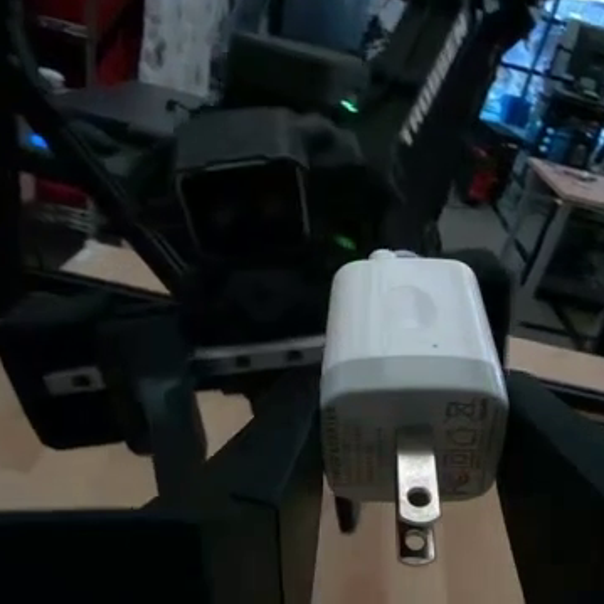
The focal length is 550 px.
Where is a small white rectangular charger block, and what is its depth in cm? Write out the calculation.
Location: (411, 389)
Edge pixels: (322, 376), (503, 376)
Size in pixels = 503 − 322 = 181 px
Actual size ≈ 2.9 cm
Distance from the camera = focal length × actual size ÷ size in pixels = 550 × 2.9 ÷ 181 = 8.8 cm
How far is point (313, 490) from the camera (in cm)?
7.9
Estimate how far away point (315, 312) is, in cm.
20.9
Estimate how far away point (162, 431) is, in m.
0.167
